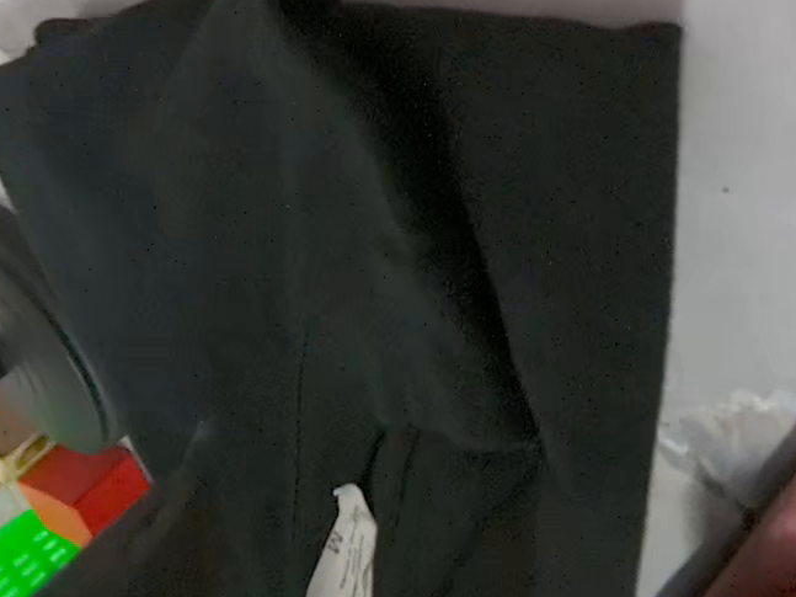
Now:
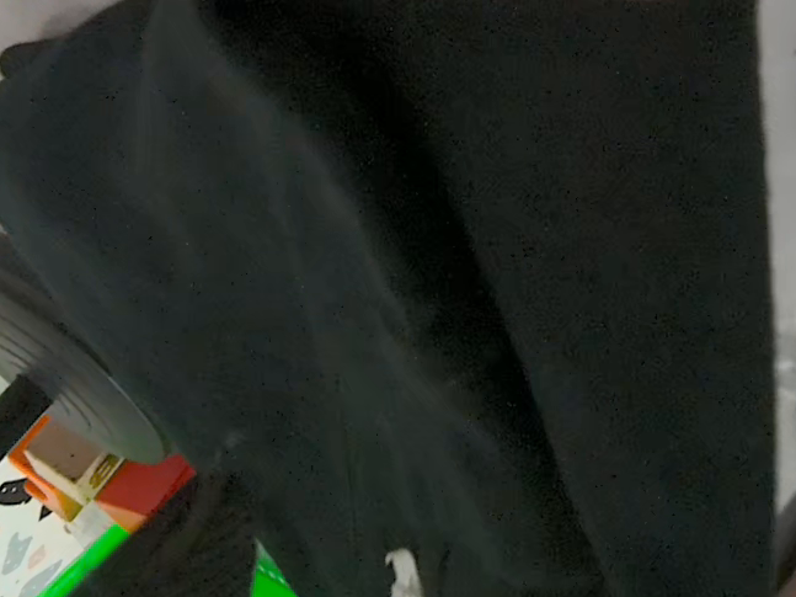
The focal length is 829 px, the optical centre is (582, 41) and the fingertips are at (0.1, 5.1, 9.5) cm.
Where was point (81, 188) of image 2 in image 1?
[90, 152]
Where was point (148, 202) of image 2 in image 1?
[149, 173]
